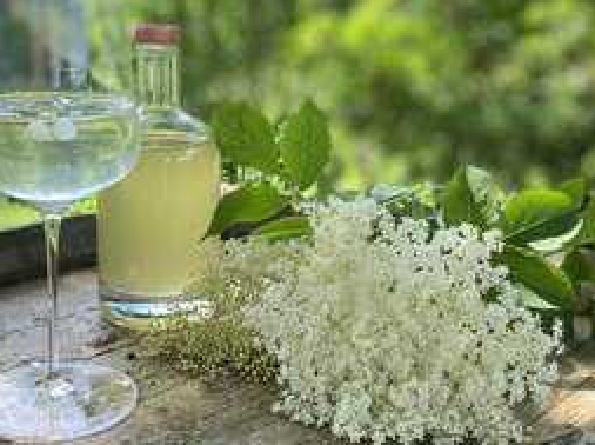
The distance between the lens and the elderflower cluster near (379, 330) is 780 millimetres.
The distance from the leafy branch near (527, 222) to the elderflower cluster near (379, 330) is 123 millimetres.
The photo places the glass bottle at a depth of 898 millimetres.
